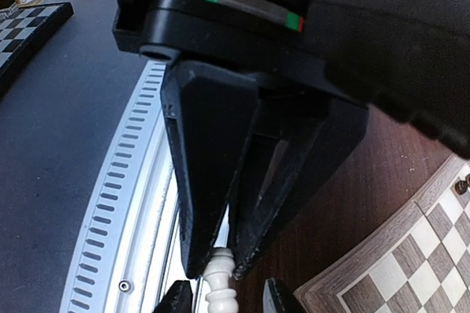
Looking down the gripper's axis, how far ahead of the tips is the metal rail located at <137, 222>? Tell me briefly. Around 4.3 in forward.
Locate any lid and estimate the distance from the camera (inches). I can't find the lid in this picture.
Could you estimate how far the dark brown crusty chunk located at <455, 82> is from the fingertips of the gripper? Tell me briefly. The camera can't see the dark brown crusty chunk from here.
